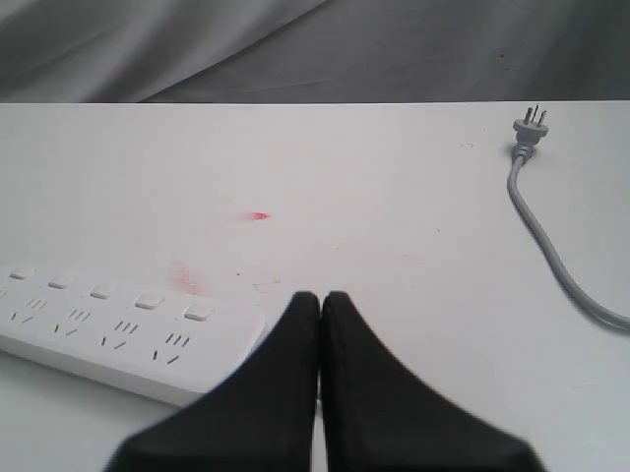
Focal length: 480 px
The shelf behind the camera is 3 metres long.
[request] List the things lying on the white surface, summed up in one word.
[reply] electricals
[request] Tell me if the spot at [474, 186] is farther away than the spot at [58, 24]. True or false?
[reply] False
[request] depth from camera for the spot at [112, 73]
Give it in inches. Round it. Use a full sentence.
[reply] Relative to the camera, the spot at [112, 73] sits at a depth of 52 inches.
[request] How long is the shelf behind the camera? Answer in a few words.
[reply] 3 metres
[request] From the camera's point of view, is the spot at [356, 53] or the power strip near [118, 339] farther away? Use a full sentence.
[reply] Of the power strip near [118, 339] and the spot at [356, 53], the more remote from the camera is the spot at [356, 53].
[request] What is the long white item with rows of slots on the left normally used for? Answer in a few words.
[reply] plugging in several devices
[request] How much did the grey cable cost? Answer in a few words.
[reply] can't tell from the photo
